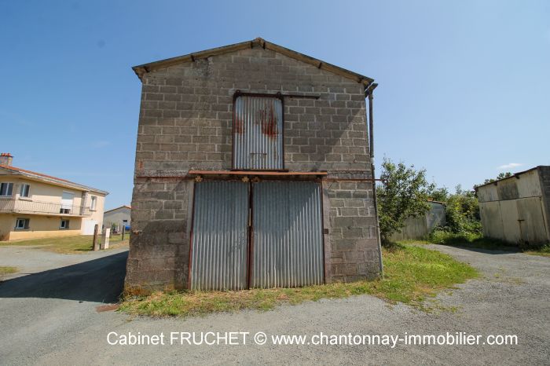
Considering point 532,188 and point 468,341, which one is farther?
point 532,188

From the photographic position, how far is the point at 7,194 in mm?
21719

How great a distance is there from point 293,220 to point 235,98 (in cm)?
389

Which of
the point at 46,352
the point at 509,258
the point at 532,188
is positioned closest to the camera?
the point at 46,352

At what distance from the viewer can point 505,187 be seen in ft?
49.4

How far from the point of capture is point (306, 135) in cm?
736

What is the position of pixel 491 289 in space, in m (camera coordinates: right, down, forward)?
(5.49, 2.70, 6.31)

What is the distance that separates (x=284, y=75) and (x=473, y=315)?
7452 millimetres

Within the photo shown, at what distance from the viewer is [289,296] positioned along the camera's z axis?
596 cm

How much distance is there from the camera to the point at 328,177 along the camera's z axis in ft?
23.6

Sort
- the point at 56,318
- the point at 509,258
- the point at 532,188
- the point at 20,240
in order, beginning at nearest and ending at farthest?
1. the point at 56,318
2. the point at 509,258
3. the point at 532,188
4. the point at 20,240

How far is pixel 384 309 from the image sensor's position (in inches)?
205

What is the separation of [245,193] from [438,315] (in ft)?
16.4

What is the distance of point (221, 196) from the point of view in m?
6.74

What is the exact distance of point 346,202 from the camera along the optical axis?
714 cm

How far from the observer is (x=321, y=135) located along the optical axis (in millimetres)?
7426

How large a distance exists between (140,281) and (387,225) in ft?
39.1

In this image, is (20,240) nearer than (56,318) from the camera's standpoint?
No

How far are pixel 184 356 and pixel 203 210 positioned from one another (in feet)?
11.7

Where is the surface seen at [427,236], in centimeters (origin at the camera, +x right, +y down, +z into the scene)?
(1142, 396, 1859)

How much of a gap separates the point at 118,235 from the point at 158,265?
3083 cm

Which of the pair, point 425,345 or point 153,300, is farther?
point 153,300

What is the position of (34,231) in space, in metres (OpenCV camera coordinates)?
(-22.92, 4.60, 23.67)
